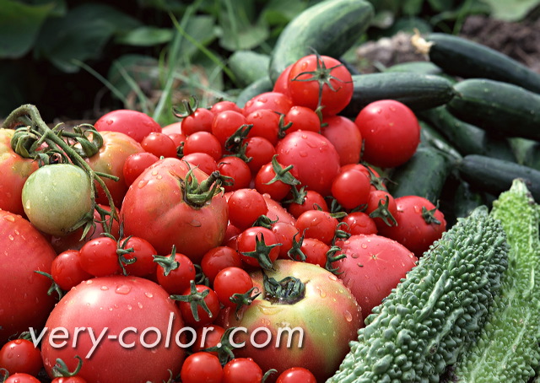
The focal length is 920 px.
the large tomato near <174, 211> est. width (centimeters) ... 8
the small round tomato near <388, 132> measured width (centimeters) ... 6
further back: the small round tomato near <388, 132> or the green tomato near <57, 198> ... small round tomato
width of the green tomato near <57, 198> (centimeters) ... 5
